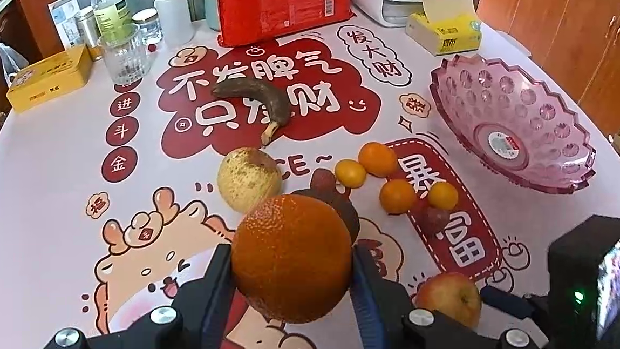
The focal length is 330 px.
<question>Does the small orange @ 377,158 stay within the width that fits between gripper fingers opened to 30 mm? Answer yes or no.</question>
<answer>no</answer>
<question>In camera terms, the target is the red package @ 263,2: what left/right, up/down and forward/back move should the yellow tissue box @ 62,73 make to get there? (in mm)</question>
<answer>right 380 mm; up 114 mm; forward 32 mm</answer>
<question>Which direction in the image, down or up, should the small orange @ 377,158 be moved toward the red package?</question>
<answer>up</answer>
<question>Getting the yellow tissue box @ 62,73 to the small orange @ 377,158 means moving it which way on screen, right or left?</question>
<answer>right</answer>
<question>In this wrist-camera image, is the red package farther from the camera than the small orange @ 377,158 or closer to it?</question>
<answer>farther</answer>
